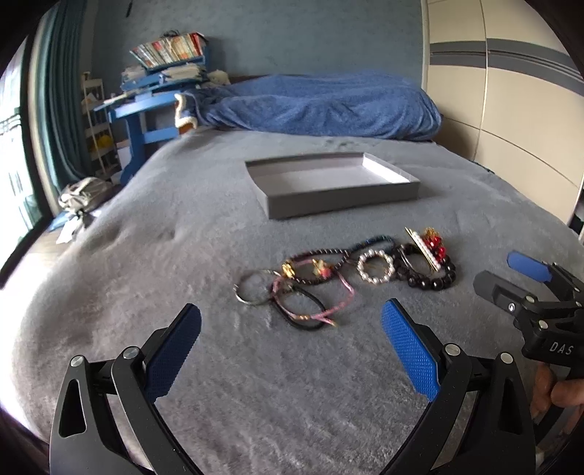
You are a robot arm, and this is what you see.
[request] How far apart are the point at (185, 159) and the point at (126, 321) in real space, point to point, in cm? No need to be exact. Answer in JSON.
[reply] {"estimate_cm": 54}
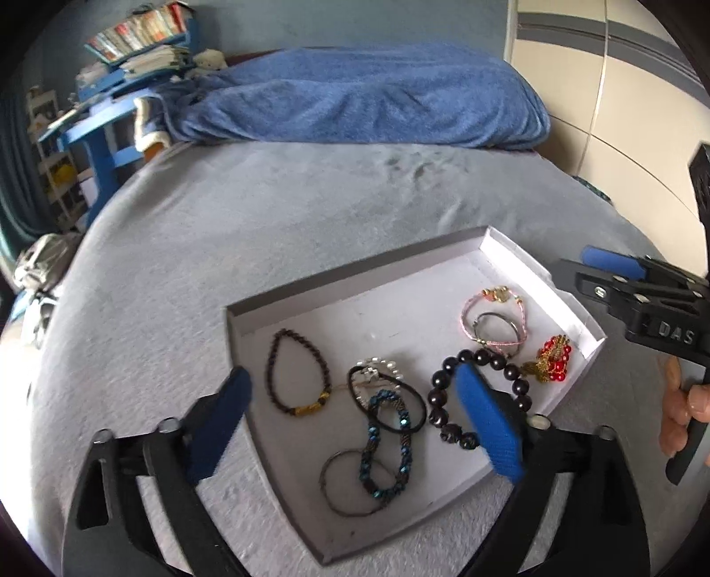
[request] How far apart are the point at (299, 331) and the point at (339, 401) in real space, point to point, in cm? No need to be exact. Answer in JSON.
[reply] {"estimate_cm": 7}
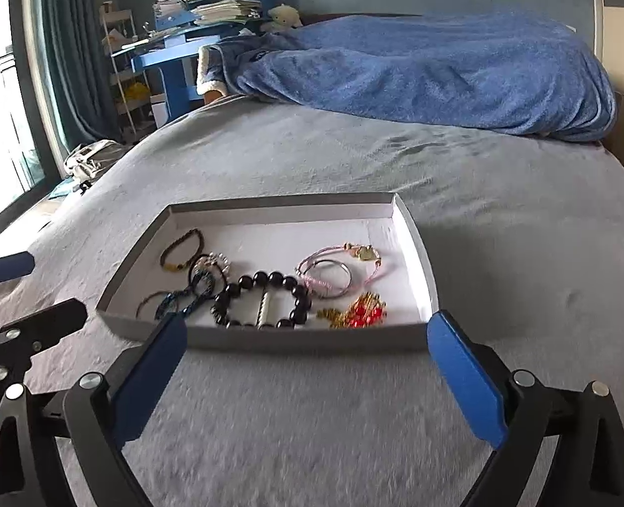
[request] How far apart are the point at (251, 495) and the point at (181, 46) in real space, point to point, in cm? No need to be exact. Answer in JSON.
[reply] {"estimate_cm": 168}
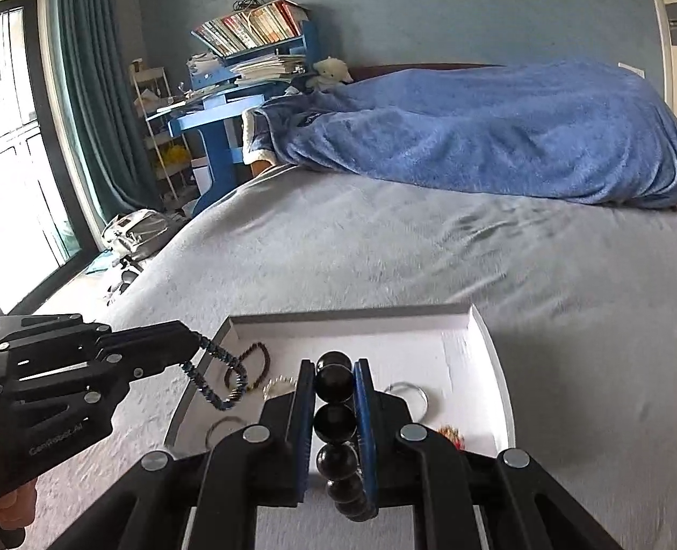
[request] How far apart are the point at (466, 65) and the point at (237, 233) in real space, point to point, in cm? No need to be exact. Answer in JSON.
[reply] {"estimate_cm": 134}
